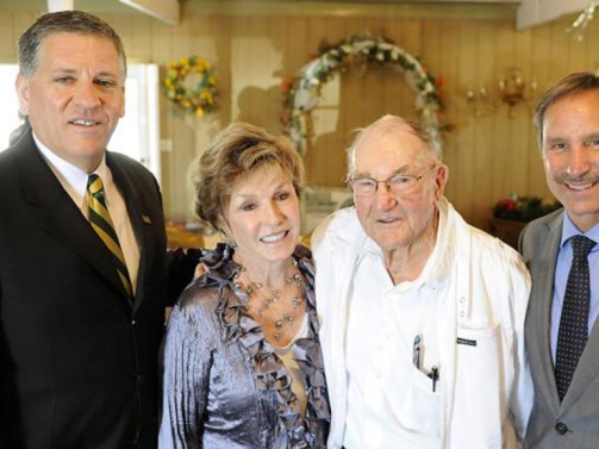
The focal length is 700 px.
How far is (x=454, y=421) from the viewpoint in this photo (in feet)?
5.91

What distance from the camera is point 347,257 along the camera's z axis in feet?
6.57

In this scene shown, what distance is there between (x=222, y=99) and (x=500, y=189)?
3.28m

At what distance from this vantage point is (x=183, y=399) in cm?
188

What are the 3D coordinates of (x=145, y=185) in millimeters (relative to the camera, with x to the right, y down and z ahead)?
(-470, -121, 2160)

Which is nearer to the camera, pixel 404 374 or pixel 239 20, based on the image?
pixel 404 374

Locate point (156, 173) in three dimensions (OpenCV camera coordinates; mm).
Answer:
(-1533, -551, 7566)

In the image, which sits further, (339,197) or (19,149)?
(339,197)

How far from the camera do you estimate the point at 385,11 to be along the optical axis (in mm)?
7555

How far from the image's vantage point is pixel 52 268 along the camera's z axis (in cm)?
166

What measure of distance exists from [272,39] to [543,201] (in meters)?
3.43

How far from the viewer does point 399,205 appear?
1.83 m

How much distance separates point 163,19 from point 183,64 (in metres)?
0.58

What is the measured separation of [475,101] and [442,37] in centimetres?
80

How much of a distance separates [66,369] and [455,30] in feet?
22.4

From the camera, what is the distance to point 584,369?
168 cm

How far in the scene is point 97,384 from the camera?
1733 mm

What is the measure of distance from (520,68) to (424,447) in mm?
6626

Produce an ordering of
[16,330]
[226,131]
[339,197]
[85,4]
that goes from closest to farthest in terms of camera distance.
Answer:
[16,330] → [226,131] → [85,4] → [339,197]

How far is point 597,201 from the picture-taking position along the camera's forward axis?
1.74 metres

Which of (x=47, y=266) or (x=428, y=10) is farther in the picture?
(x=428, y=10)

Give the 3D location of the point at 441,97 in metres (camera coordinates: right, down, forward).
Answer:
(1.53, -1.37, 7.44)

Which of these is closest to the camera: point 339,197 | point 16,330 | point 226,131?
point 16,330
